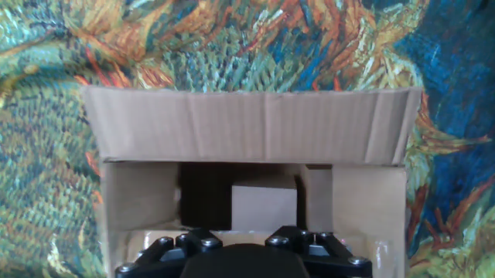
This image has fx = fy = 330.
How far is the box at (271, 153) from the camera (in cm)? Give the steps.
Actual span ≈ 20.3 cm
Endpoints: (102, 177), (408, 134)
Apparent span = sqrt((408 - 102)^2 + (177 - 134)^2) = 309 px
Depth = focal length * actual span / apparent span = 330 * 20.3 / 309 = 21.7 cm
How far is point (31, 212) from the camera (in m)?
0.383
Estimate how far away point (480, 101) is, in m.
0.336
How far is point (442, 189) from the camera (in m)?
0.342
